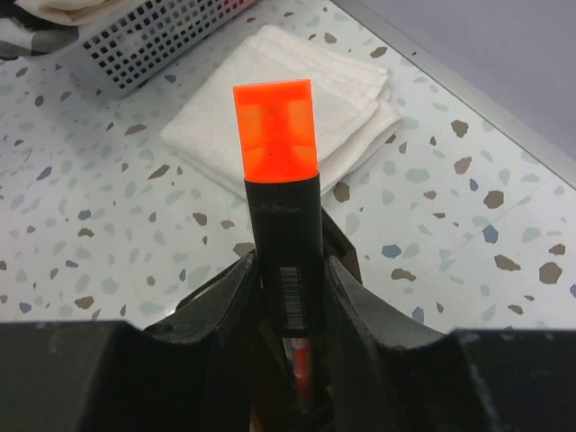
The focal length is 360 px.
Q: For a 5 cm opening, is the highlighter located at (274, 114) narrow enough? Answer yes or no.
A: yes
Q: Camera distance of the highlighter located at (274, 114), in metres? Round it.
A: Somewhere near 0.12 m.
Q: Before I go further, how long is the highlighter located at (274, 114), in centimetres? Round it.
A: around 10 cm
